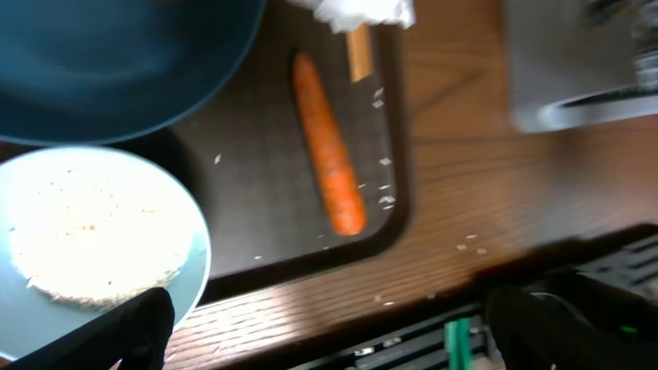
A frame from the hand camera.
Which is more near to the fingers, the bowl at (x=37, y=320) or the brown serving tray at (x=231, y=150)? The brown serving tray.
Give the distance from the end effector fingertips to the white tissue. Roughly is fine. ~207 mm.
